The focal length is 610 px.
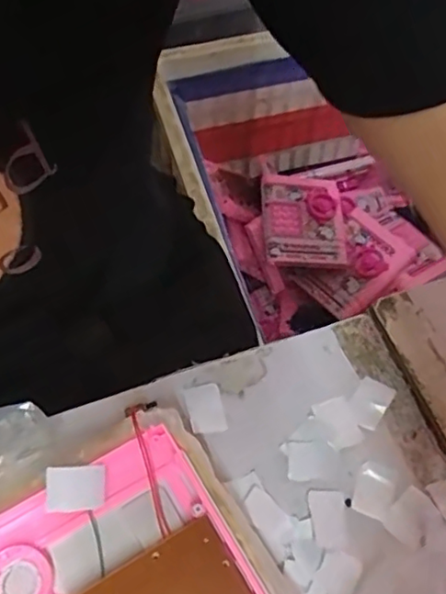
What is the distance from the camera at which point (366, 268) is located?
0.956 metres

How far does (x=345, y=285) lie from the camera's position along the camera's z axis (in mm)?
960

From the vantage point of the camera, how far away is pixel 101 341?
41.9 centimetres

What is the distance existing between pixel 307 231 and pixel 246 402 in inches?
25.23

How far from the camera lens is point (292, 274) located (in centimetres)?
99.6

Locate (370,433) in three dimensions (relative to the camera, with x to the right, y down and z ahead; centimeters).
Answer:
(8.5, 7.9, 34.9)

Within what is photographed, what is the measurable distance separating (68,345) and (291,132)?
0.741 meters

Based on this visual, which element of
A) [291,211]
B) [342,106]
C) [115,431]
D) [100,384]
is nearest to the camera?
[342,106]

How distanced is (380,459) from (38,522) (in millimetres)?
186

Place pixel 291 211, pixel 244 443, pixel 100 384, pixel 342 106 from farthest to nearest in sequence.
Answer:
pixel 291 211 > pixel 100 384 > pixel 244 443 > pixel 342 106

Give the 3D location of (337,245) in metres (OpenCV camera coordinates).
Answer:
(0.182, -0.082, 0.965)

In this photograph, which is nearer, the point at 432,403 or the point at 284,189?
the point at 432,403

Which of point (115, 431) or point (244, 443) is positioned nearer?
point (115, 431)

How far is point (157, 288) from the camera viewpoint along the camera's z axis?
0.432 m

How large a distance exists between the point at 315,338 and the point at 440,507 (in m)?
0.117

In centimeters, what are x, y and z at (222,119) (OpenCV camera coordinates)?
(-0.1, -29.3, 100.5)

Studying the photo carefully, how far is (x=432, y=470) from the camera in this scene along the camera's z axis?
341 millimetres

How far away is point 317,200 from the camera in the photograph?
0.982 meters

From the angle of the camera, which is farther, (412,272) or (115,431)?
(412,272)

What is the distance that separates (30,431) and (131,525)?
7.3cm

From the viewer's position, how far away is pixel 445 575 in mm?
309

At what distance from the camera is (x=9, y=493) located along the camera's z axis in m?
0.291

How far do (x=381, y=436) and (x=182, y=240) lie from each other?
8.74 inches
